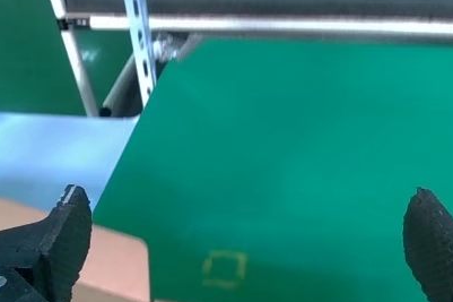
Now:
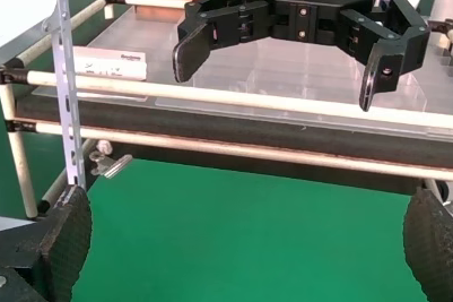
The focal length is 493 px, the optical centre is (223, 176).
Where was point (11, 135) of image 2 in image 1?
[65, 34]
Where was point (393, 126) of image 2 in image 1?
out of view
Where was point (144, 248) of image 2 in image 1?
[233, 125]
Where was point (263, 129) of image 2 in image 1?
out of view
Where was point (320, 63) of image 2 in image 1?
out of view
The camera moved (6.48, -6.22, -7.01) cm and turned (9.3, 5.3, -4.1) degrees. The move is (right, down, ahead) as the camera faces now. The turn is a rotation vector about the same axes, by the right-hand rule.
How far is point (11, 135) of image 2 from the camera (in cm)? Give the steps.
Same point in image 1: (65, 34)
Lens distortion: small
Corrected for the turn = (65, 34) rotated by (-9.3, -5.3, 4.1) degrees = (27, 102)
Shift in y = 102 − 135 = -33 px
Pixels from centre = 102 − 176 = -74 px
Depth = (focal length × move down − pixels from centre × move ahead) / shift = (493 × (-6.22) − (-74) × (-7.01)) / (-33) = (-3066.46 − 518.74) / (-33) = -3585.2 / (-33) = 108.6 cm
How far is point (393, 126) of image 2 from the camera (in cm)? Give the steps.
Same point in image 1: out of view, so can't triangulate
Estimated depth ≈ 100.2 cm
